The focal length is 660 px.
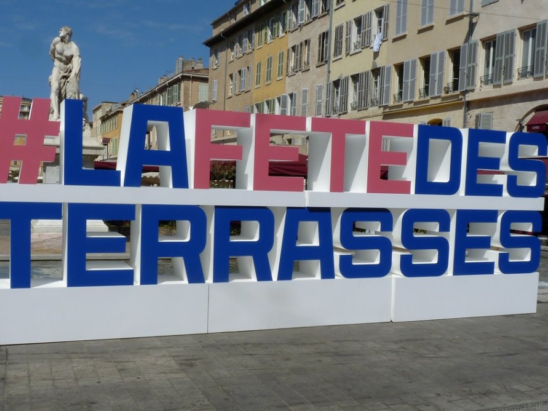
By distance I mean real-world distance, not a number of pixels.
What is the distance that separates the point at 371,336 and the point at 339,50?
92.3 ft

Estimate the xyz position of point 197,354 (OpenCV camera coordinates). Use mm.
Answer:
(-814, 1592, 7067)

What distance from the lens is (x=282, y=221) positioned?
8.39 meters

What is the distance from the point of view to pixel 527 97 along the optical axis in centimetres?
2299

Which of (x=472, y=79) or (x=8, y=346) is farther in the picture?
(x=472, y=79)

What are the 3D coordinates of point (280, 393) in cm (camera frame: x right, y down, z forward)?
(6, 170, 599)

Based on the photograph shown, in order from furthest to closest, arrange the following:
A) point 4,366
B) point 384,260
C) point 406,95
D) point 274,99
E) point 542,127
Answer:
point 274,99, point 406,95, point 542,127, point 384,260, point 4,366

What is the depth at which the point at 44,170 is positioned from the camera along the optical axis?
16.6 meters

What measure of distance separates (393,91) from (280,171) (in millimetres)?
16682

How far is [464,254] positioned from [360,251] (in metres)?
1.52

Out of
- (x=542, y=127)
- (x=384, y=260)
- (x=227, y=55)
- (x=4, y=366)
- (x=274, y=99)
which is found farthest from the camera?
(x=227, y=55)

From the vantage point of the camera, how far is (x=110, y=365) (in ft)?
21.4

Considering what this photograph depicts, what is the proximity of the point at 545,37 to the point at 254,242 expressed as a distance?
17.6 metres

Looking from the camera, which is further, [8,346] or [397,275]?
[397,275]

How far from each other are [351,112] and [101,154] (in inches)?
714

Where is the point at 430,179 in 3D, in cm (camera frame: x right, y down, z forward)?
(229, -38, 975)

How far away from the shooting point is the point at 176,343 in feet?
24.5

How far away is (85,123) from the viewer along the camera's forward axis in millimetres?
19120

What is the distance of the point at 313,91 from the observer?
37149 mm

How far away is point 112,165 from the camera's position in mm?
15433

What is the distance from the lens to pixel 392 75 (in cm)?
2987

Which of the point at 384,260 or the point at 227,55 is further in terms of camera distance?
the point at 227,55

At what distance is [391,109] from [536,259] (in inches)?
805
